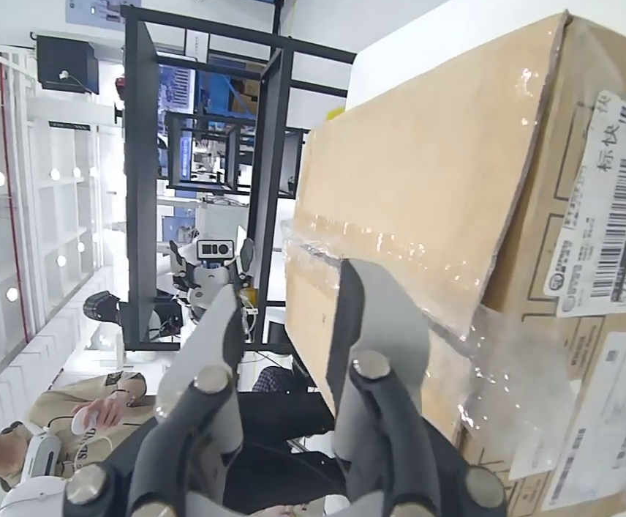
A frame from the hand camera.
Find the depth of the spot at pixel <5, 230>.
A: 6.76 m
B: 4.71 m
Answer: B
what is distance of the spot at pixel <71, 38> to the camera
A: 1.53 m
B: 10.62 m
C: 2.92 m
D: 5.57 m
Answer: C
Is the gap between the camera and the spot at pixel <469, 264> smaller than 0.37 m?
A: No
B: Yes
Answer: B
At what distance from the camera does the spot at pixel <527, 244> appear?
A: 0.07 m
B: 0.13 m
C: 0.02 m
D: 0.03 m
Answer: B
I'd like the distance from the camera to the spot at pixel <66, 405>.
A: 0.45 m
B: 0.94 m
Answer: B
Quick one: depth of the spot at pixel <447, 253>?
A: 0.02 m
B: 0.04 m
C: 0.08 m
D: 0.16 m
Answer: D
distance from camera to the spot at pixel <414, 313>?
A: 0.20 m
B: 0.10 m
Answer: B
